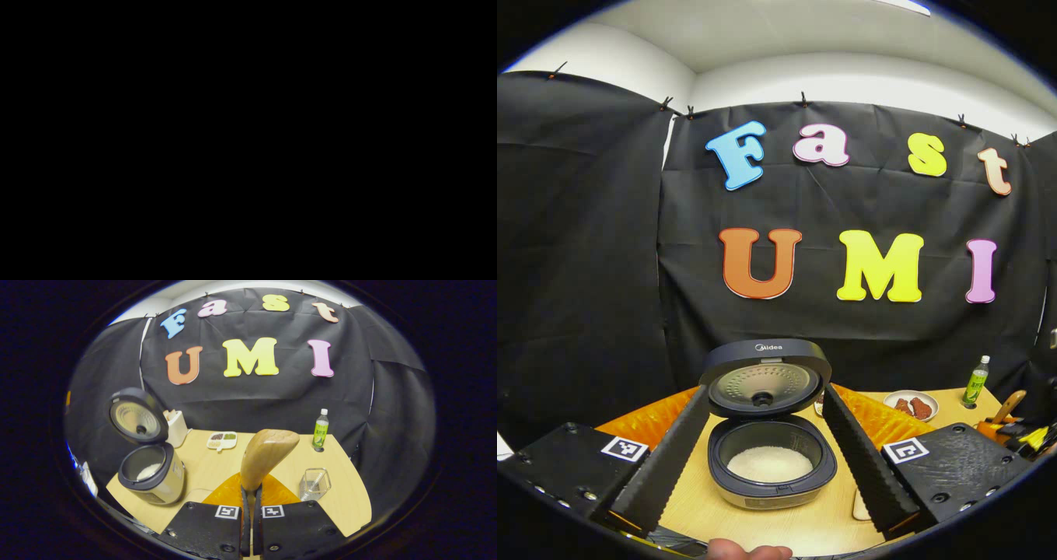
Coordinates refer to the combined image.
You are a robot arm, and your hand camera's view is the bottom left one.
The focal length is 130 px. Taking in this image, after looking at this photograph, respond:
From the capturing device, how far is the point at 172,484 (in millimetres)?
271

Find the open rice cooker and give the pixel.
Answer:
(152, 472)

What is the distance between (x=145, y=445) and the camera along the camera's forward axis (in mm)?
339

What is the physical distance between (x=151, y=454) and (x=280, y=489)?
472 millimetres

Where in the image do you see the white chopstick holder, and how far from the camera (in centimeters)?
(176,427), 58.6 centimeters

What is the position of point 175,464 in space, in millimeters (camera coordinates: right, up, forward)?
(-238, -154, 329)

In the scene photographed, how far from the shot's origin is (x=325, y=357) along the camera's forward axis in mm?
586

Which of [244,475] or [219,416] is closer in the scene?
[244,475]

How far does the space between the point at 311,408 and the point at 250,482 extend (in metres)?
0.787

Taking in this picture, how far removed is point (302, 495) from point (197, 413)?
844 mm

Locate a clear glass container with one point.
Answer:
(315, 483)

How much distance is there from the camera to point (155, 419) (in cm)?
30.4

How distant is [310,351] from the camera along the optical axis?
599 mm

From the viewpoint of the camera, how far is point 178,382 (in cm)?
73.4

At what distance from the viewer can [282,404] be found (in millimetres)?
770

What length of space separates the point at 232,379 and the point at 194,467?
617mm

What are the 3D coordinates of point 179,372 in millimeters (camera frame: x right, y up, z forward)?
(-494, 397, 701)

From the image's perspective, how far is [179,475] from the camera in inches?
13.31

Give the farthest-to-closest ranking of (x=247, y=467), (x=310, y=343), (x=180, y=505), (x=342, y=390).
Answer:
(x=342, y=390) → (x=310, y=343) → (x=180, y=505) → (x=247, y=467)

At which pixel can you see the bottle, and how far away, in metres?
(321, 429), 0.497 metres

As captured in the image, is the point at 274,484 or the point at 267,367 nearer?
the point at 274,484

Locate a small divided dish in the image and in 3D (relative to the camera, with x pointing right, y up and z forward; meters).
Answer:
(221, 440), at (-0.147, -0.109, 0.655)
